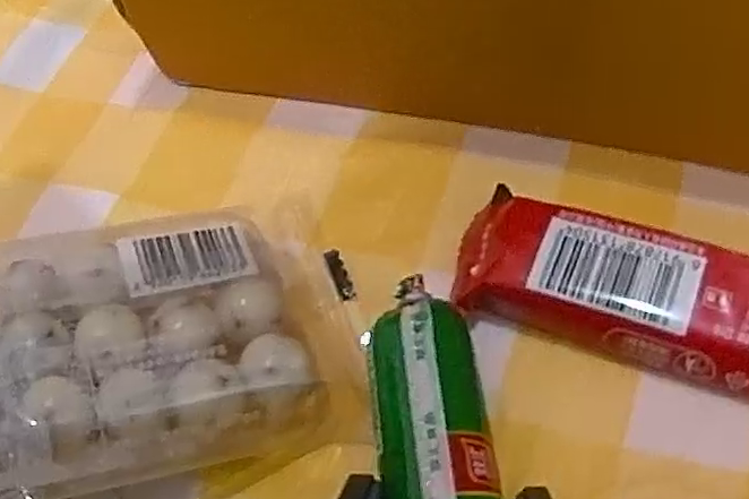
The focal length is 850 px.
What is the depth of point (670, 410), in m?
0.169
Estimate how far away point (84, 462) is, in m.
0.155
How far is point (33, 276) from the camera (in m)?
0.156
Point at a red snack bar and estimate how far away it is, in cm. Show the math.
Position in the image: (737, 324)
Endpoints: (702, 384), (743, 255)
Size in the image = √((743 - 702)² + (384 - 255)²) = 135 px
Real size ≈ 2.8 cm
Depth = focal length × real size / size in the image = 850 × 2.8 / 135 = 17.6 cm
